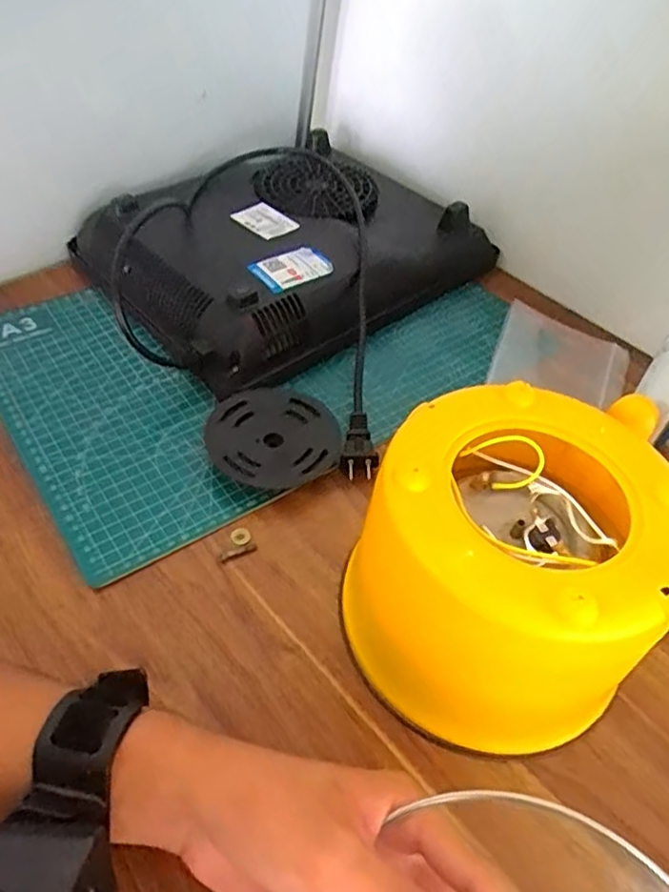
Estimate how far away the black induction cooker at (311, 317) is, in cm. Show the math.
Edges: (167, 358), (458, 206)
Real size ≈ 31.5 cm
Apparent size = sqrt((458 - 167)^2 + (358 - 206)^2) = 328 px
Focal length ≈ 630 px
Distance = focal length * real size / apparent size = 630 * 31.5 / 328 = 60.5 cm
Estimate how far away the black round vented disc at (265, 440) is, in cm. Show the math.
Edges: (204, 439), (342, 439)
Real size ≈ 10.3 cm
Apparent size = 342 - 204 = 138 px
Distance = focal length * real size / apparent size = 630 * 10.3 / 138 = 47.0 cm
